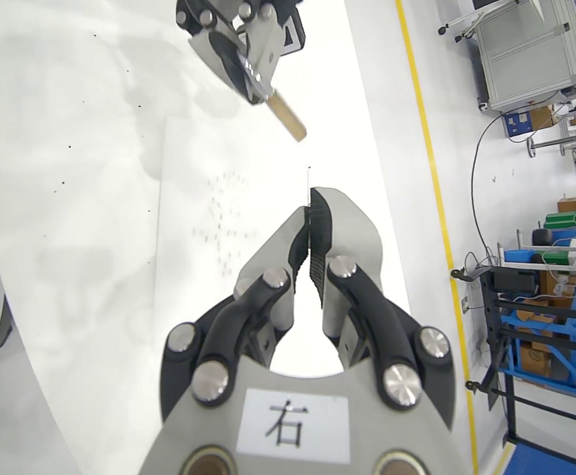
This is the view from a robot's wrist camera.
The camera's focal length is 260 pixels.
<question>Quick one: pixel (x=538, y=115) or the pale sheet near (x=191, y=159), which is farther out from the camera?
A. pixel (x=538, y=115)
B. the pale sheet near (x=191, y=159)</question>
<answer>A</answer>
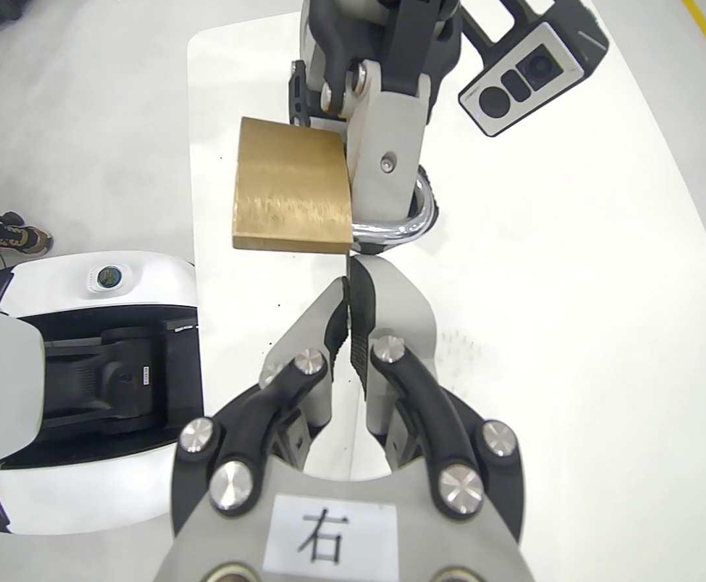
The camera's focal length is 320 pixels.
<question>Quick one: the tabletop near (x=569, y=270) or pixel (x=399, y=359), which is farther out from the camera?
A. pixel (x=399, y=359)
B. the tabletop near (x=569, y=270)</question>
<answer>B</answer>
